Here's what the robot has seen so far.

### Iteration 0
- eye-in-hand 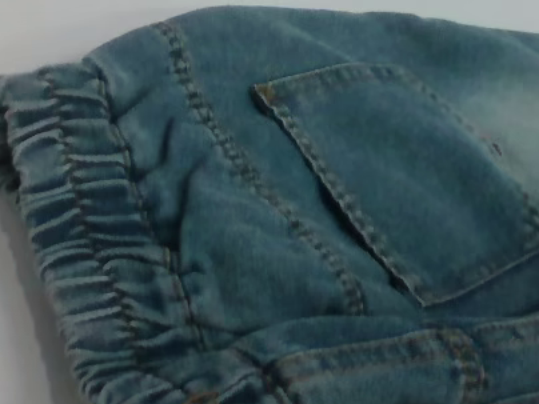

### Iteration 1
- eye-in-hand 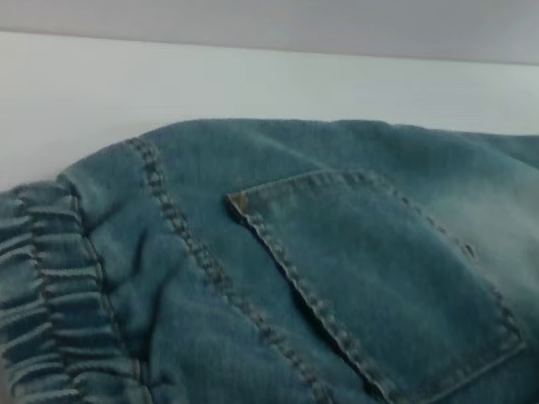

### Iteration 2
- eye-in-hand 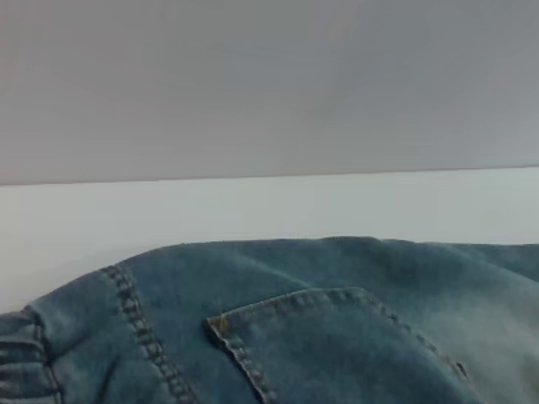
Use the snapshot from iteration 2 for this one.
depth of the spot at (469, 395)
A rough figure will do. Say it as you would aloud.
Nineteen inches.
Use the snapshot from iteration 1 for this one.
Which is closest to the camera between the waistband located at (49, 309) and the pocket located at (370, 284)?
The waistband.

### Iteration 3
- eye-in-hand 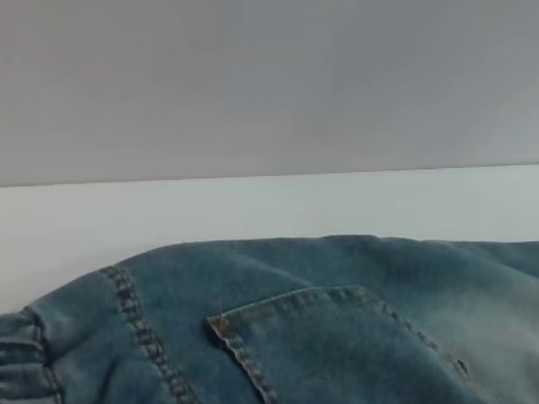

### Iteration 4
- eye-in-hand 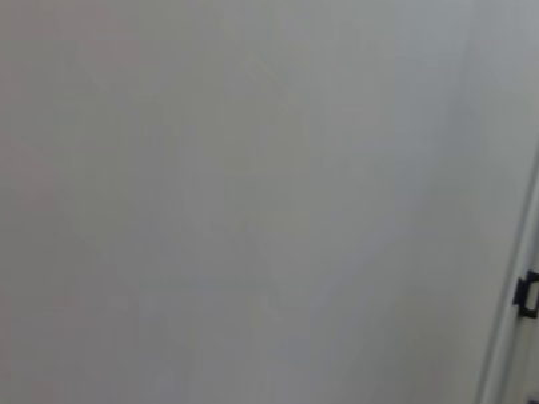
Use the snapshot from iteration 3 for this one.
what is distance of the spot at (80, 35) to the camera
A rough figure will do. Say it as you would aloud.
Sixteen inches.
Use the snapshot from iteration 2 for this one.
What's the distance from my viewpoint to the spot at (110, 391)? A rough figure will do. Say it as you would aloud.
Fourteen inches.
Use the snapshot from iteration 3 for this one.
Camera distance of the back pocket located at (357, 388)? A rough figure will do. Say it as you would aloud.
Seventeen inches.
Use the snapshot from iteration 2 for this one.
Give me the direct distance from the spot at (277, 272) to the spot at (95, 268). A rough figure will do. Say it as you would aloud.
Four inches.
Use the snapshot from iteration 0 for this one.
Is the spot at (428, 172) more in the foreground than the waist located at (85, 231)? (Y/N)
N.
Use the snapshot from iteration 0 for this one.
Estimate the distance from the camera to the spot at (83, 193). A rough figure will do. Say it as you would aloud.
Thirteen inches.
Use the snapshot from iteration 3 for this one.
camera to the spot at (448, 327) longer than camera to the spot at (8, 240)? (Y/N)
Y.
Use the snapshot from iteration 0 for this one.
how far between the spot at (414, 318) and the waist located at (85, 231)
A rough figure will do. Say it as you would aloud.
Six inches.
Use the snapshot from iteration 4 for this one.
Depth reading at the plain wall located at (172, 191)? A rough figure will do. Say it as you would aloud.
Nineteen inches.
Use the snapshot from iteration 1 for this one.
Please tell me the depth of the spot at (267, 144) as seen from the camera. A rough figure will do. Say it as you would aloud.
Nineteen inches.
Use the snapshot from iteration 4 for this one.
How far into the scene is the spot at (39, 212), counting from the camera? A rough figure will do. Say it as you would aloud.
Sixteen inches.
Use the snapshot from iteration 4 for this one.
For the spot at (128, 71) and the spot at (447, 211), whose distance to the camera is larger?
The spot at (447, 211).
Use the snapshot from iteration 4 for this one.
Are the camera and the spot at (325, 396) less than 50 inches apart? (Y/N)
Y.
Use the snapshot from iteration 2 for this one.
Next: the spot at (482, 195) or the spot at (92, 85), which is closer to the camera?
The spot at (92, 85).
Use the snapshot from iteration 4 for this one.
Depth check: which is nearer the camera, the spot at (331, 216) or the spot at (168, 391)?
The spot at (168, 391).
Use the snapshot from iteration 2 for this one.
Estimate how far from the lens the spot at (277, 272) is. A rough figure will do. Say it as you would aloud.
Nineteen inches.
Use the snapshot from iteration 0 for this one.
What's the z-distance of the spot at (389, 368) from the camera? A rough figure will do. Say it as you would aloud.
Thirteen inches.
